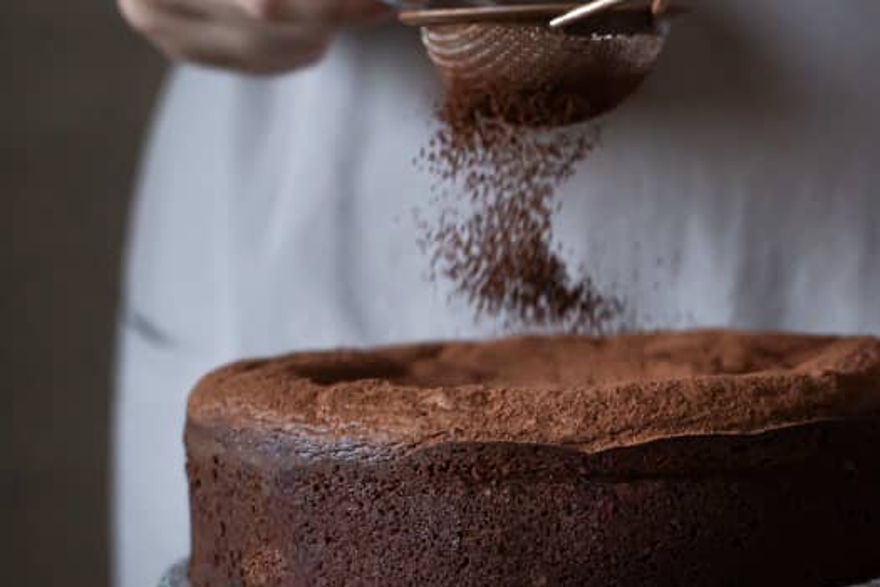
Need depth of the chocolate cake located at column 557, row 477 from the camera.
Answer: Around 75.8 centimeters.
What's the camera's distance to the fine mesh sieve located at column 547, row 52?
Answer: Around 79.5 centimeters.
